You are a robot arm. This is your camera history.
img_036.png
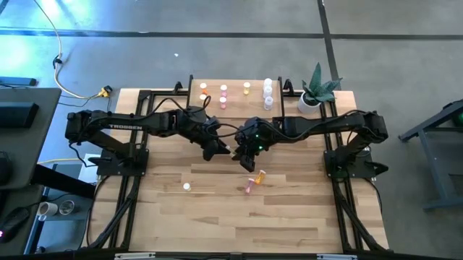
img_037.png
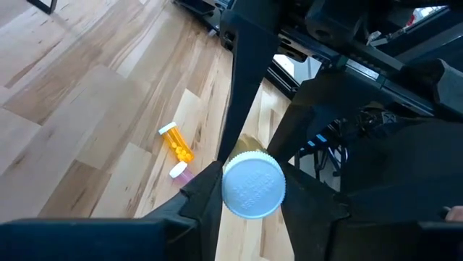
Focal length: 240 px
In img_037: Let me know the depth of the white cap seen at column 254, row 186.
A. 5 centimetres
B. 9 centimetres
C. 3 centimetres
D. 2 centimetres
B
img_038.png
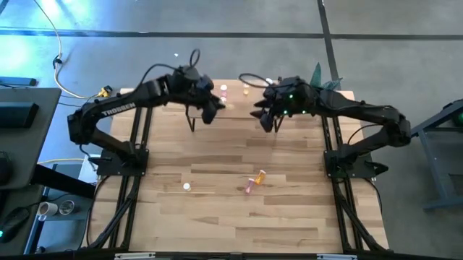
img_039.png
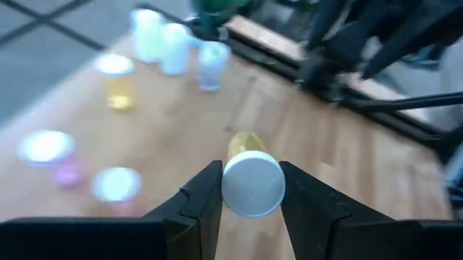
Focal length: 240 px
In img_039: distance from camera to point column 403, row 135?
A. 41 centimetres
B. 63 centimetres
B
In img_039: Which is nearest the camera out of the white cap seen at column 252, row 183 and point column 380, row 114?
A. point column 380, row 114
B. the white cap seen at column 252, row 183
B
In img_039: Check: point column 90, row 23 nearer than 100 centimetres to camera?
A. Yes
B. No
B
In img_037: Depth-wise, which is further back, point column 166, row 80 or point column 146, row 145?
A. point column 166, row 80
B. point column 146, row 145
A
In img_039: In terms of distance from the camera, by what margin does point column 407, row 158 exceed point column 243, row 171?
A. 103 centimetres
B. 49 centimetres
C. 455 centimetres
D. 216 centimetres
B
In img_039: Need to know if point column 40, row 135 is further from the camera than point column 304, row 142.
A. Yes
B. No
B
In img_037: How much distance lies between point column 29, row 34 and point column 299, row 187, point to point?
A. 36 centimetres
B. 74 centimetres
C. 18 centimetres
A
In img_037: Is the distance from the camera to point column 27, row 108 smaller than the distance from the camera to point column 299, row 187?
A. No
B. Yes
A
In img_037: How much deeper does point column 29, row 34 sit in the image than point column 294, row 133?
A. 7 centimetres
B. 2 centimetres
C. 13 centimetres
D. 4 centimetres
C
